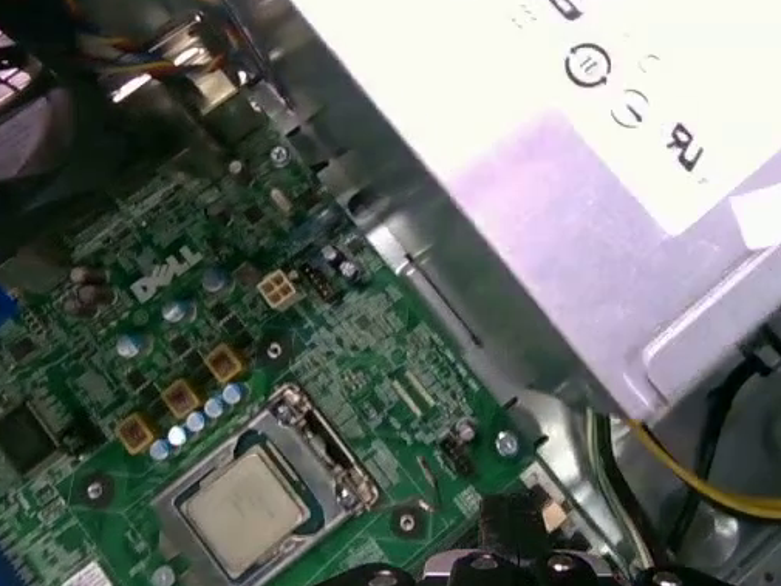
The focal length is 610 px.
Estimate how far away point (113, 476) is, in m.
0.207
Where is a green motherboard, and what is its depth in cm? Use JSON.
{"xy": [232, 416], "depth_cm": 21.1}
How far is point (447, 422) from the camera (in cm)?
21.5
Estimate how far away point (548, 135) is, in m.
0.082
